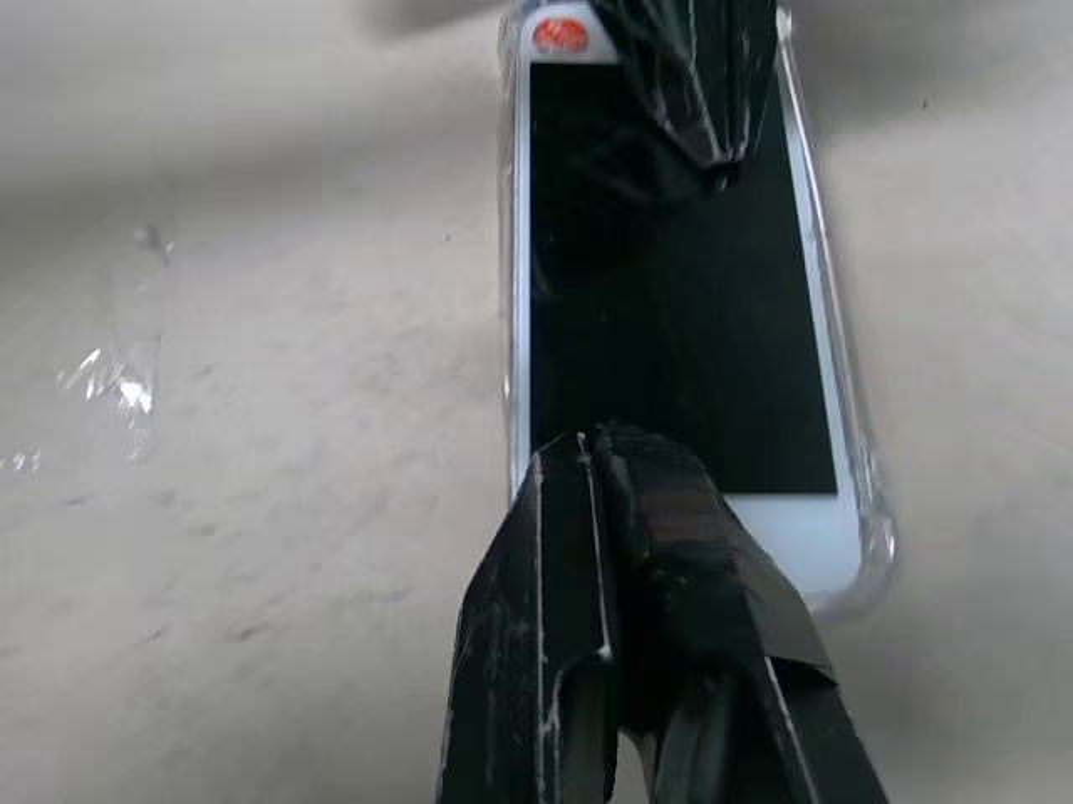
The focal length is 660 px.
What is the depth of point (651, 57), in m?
0.122
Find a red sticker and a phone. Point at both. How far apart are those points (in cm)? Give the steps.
Red sticker: pixel (560, 34), depth ≈ 13.3 cm
Phone: pixel (683, 322), depth ≈ 11.7 cm
Difference in the image plane ≈ 6.4 cm
Depth difference = 13.3 - 11.7 = 1.6 cm
Straight-line distance = √(difference in the image plane² + depth difference²) = √(6.4² + 1.6²) = 6.6 cm
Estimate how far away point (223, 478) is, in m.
0.116
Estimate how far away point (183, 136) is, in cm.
13.2
